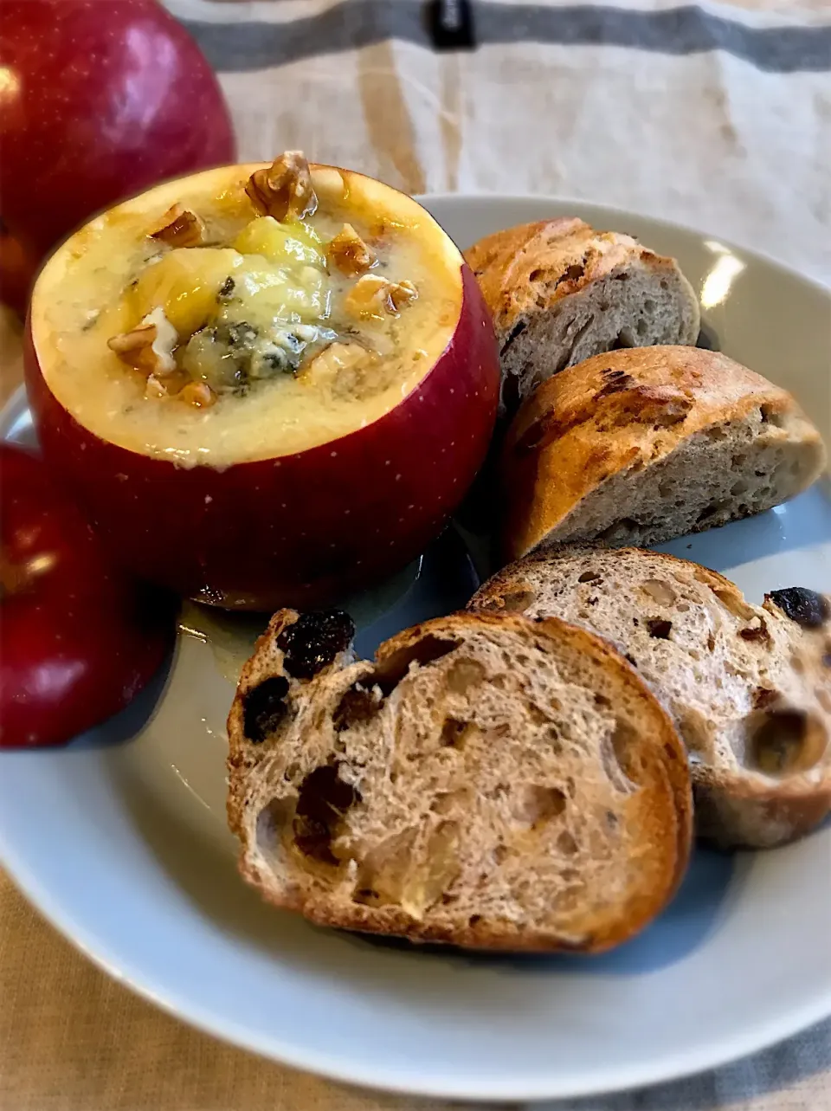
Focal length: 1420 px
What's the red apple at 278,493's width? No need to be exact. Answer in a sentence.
The width of the red apple at 278,493 is 79 millimeters.

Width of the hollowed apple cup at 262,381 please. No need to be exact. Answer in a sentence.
The hollowed apple cup at 262,381 is approximately 84 millimeters in width.

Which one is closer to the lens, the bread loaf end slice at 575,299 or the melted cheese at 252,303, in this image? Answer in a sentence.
Comparing the bread loaf end slice at 575,299 and the melted cheese at 252,303, the smaller distance from the camera belongs to the melted cheese.

